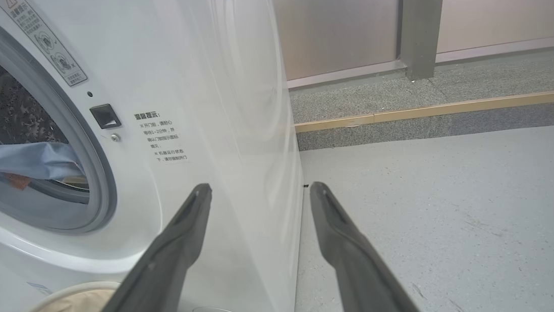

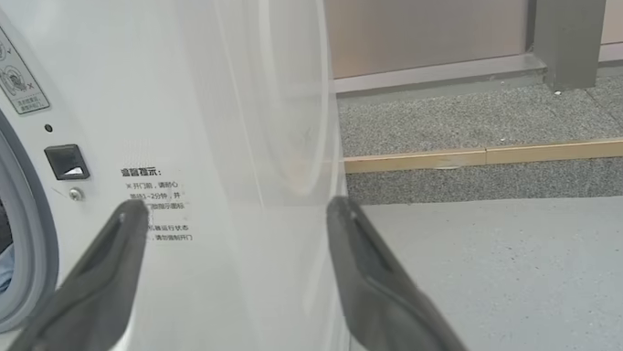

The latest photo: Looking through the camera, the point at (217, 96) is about 22.1 centimeters away.
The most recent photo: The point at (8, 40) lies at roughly 21.1 centimeters from the camera.
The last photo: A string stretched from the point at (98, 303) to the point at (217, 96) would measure 15.9 centimeters.
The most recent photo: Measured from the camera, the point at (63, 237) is 28.7 centimeters away.
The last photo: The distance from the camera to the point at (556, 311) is 72.7 centimeters.
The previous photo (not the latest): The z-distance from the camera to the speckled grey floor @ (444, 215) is 63.0 centimeters.
